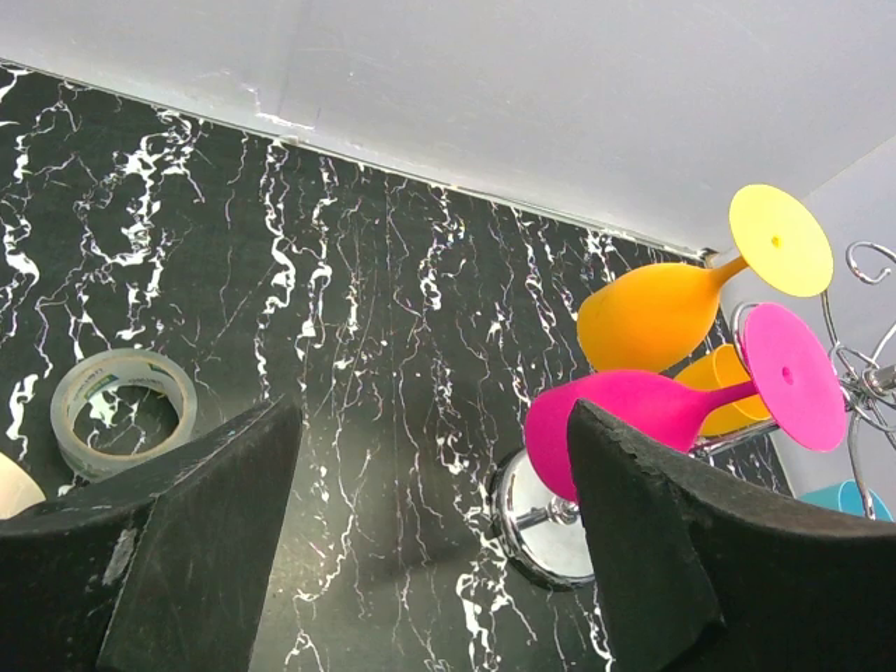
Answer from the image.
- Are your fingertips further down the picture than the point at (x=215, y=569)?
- nope
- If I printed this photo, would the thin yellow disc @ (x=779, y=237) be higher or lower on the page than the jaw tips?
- higher
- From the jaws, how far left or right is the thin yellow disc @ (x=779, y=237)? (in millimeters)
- right by 205 mm
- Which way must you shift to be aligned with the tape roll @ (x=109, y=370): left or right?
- left
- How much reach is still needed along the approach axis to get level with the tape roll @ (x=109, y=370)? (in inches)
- around 6.5 in
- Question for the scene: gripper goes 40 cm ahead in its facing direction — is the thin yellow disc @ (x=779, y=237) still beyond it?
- nope
